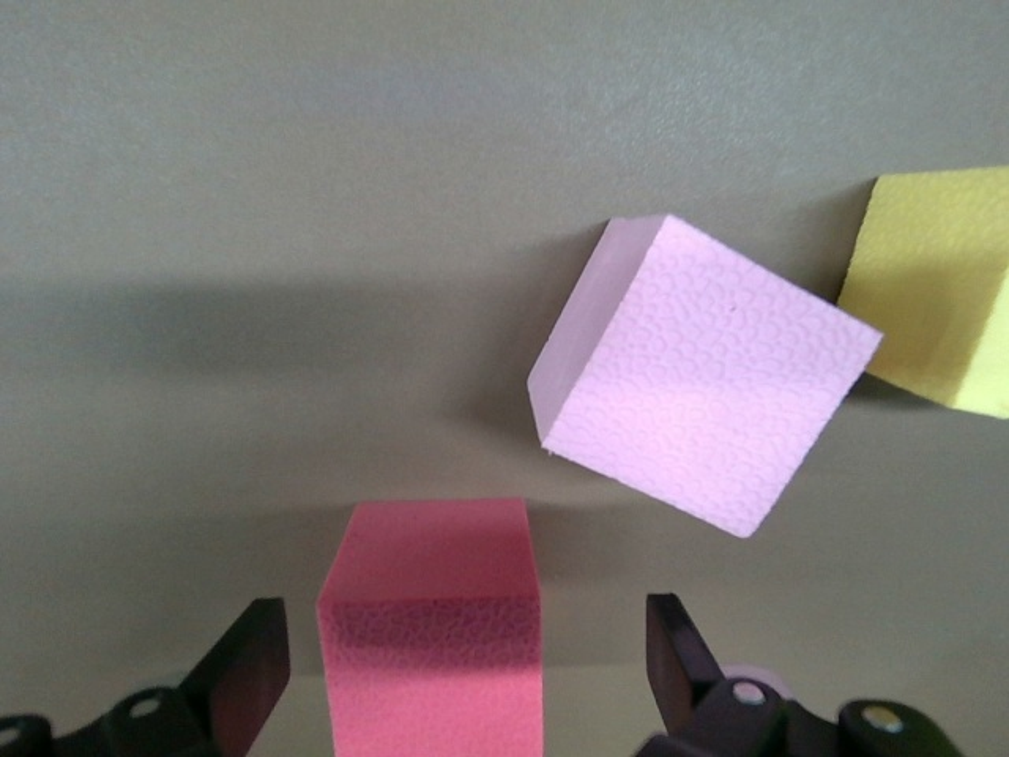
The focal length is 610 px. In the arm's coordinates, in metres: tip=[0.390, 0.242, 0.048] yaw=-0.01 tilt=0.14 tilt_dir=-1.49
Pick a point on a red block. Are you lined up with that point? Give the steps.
Red block: at (429, 623)
Where the gripper would land: (468, 603)
Gap right in the image ≈ -0.010 m
Gap up in the image ≈ -0.003 m
Image right, in the arm's axes = (cos(yaw), sin(yaw)) = (cos(-0.01), sin(-0.01)) = (1.000, -0.010)
Image up, in the arm's axes = (-sin(yaw), cos(yaw)) = (0.010, 1.000)
Move = gap right × image right + gap up × image up = -0.010 × (1.000, -0.010) + (-0.003) × (0.010, 1.000) = (-0.010, -0.003) m
Goal = tip + move = (0.390, 0.242) + (-0.010, -0.003) = (0.380, 0.239) m
Distance to move = √((-0.010)² + (-0.003)²) = 0.010 m
Lined up (within 0.02 m)? 0.010 < 0.02, so yes
